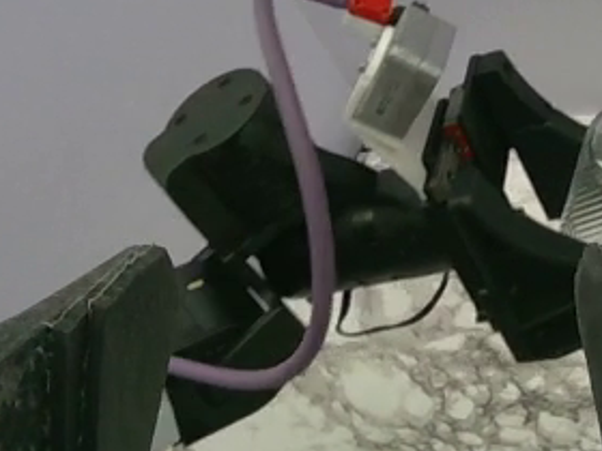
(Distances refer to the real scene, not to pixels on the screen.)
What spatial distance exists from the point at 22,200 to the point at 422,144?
1.783 ft

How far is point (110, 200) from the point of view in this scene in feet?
2.865

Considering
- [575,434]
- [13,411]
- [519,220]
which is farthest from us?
[575,434]

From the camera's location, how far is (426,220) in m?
0.382

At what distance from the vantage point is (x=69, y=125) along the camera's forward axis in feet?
2.739

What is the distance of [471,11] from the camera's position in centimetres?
86.5

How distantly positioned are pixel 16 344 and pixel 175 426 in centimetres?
32.4

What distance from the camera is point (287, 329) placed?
408 millimetres

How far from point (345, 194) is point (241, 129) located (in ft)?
0.219

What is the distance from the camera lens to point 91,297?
0.400 feet

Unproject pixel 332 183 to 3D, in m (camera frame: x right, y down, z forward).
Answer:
(0.016, -0.021, 0.407)

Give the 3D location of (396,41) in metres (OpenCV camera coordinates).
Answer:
(0.038, -0.072, 0.325)

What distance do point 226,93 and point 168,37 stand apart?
1.765 feet

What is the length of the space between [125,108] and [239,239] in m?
0.516

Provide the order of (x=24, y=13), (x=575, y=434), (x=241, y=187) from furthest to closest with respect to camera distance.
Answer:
1. (x=24, y=13)
2. (x=575, y=434)
3. (x=241, y=187)

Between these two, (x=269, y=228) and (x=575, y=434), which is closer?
(x=269, y=228)

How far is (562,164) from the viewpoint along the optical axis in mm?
412

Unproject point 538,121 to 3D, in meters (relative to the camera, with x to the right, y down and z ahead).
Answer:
(0.117, -0.051, 0.402)

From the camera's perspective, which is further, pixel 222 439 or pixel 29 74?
pixel 222 439

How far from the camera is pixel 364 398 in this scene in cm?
79.9

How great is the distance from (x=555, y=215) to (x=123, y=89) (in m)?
0.552

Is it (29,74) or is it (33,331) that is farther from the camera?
(29,74)

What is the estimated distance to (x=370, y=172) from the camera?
411 mm
